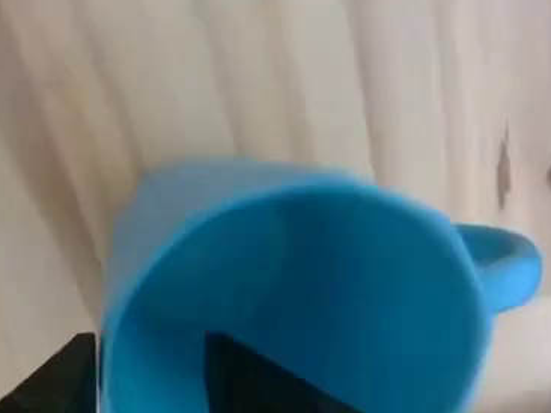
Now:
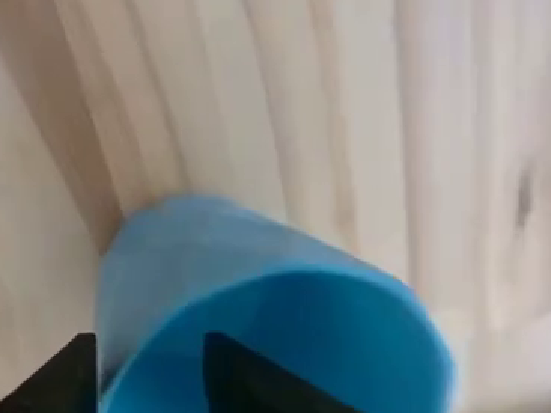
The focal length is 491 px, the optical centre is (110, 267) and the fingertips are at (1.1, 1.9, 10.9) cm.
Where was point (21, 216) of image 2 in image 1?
out of view
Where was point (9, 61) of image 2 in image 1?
out of view
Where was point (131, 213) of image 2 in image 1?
[87, 195]
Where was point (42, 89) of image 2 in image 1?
out of view
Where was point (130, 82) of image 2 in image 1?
[75, 63]
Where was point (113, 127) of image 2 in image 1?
[62, 109]
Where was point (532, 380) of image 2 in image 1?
[526, 376]
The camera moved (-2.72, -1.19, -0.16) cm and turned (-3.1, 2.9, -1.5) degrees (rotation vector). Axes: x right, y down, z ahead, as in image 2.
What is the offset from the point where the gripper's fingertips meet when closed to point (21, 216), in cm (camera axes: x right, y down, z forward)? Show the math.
Same point in image 1: out of view, so can't triangulate
Depth: about 19.2 cm
Right of the camera = (x - centre x) * depth / focal length = (21 - 110) * 19.2 / 491 = -3.5 cm
Down from the camera = (y - centre y) * depth / focal length = (216 - 267) * 19.2 / 491 = -2.0 cm
Offset = (right, down, depth) - fingertips = (-3.5, -2.0, 19.2) - (1.1, 1.9, 10.9) = (-4.6, -3.9, 8.3) cm
Is that point where the fingertips would close? no
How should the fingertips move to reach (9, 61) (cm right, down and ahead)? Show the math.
Same point in image 1: out of view, so can't triangulate
Depth: about 17.1 cm
Right of the camera = (x - centre x) * depth / focal length = (9 - 110) * 17.1 / 491 = -3.5 cm
Down from the camera = (y - centre y) * depth / focal length = (61 - 267) * 17.1 / 491 = -7.2 cm
Offset = (right, down, depth) - fingertips = (-3.5, -7.2, 17.1) - (1.1, 1.9, 10.9) = (-4.6, -9.1, 6.2) cm
Is that point where the fingertips would close? no
